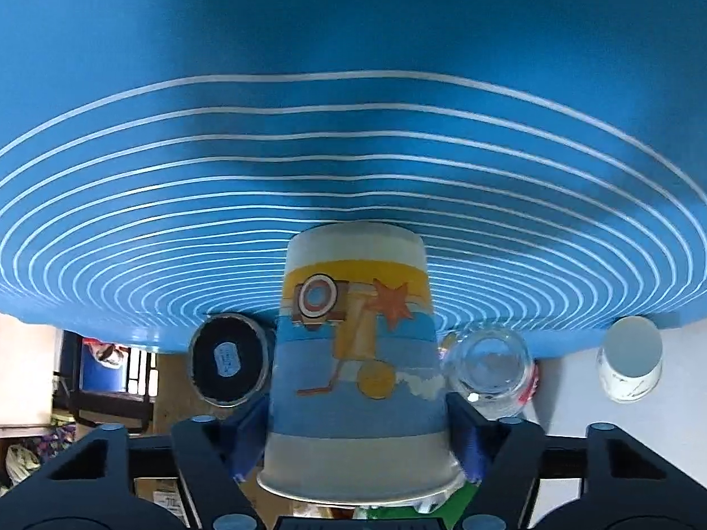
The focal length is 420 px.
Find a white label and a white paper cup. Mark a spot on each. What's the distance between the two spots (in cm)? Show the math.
White label: pixel (227, 361), depth ≈ 27.5 cm
White paper cup: pixel (359, 425), depth ≈ 10.4 cm
Offset in the image plane ≈ 9.2 cm
Depth offset = 27.5 - 10.4 = 17.1 cm
Straight-line distance = √(offset in the image plane² + depth offset²) = √(9.2² + 17.1²) = 19.4 cm
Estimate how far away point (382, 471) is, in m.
0.10
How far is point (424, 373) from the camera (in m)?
0.11
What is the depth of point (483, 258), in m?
0.17
